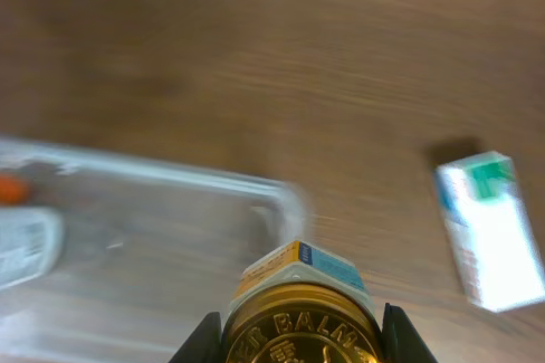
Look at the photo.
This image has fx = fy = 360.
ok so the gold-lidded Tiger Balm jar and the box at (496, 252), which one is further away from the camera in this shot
the box
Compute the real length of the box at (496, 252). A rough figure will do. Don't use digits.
thirteen centimetres
